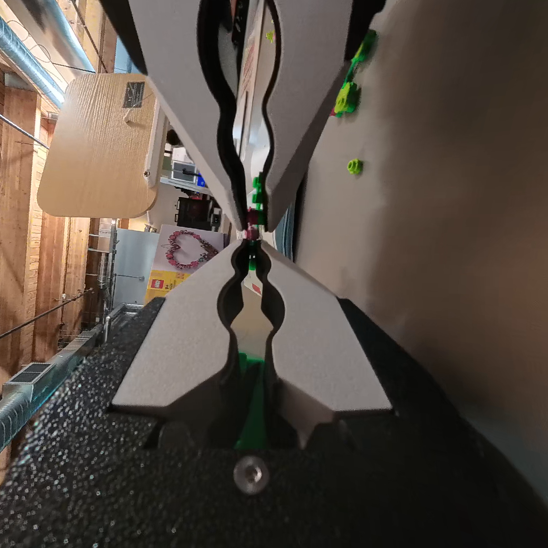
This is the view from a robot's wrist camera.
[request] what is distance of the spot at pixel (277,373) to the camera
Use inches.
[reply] Close to 2.8 in.
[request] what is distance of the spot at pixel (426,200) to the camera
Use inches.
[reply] Close to 4.3 in.
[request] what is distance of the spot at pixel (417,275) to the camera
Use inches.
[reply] Close to 4.4 in.
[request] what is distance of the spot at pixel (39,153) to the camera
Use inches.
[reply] Close to 169.2 in.
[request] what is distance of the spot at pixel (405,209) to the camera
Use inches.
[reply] Close to 4.7 in.
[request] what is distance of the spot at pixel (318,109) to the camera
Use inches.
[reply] Close to 3.6 in.
